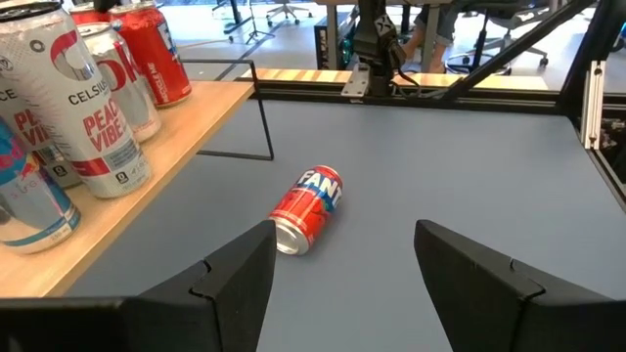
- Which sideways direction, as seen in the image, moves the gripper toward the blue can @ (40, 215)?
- Left.
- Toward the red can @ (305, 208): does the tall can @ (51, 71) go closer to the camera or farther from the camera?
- Farther.
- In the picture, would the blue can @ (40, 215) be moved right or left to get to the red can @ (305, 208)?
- Right.
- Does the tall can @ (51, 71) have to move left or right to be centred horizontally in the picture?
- Right.
